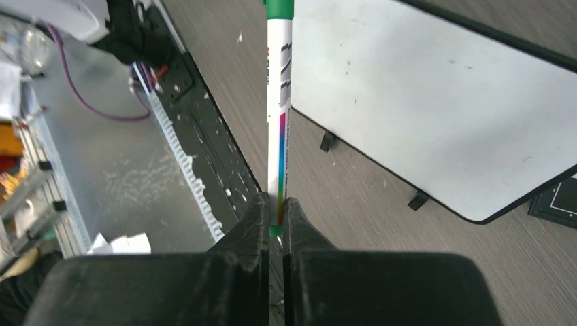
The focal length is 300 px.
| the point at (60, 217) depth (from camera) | 28.3 inches |
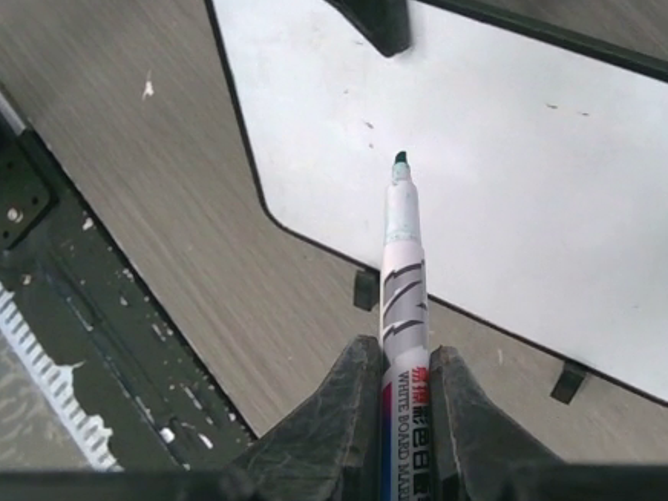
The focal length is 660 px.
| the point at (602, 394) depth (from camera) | 15.4 inches |
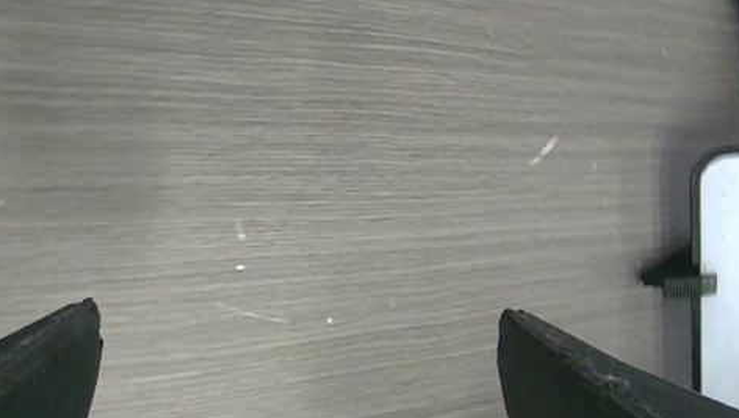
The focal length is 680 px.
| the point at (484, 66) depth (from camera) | 14.4 inches |
